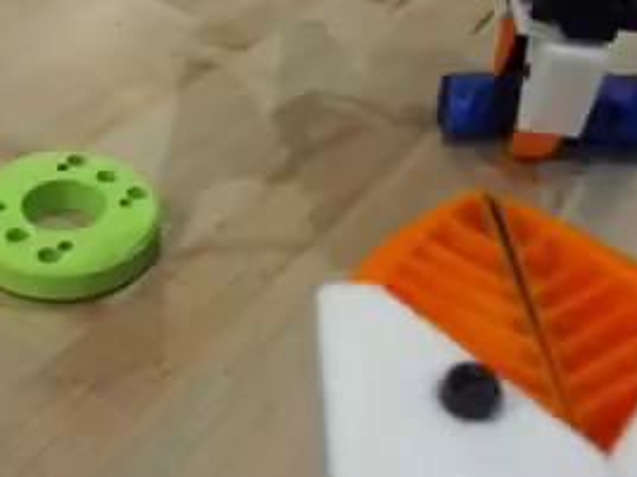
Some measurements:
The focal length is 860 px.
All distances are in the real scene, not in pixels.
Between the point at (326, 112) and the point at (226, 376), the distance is 8.6 in.
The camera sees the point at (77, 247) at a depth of 14.8 in.
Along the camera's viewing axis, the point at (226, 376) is 14.2 in out.
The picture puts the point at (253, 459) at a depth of 13.2 in.
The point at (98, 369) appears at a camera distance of 13.9 in.
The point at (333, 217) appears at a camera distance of 17.8 in.
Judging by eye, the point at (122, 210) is 15.7 in from the camera.
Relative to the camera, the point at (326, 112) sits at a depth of 20.7 in.
